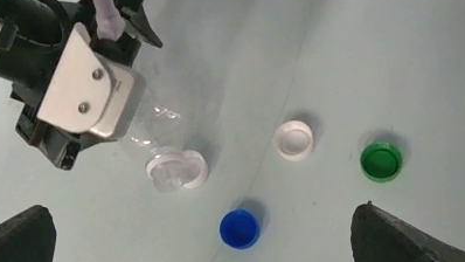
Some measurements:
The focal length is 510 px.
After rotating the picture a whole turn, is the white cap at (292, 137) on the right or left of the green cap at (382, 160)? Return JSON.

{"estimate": "left"}

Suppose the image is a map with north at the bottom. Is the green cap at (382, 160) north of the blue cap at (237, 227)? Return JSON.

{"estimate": "no"}

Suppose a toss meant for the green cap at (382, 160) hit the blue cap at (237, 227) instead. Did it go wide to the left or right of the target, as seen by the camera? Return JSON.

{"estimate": "left"}

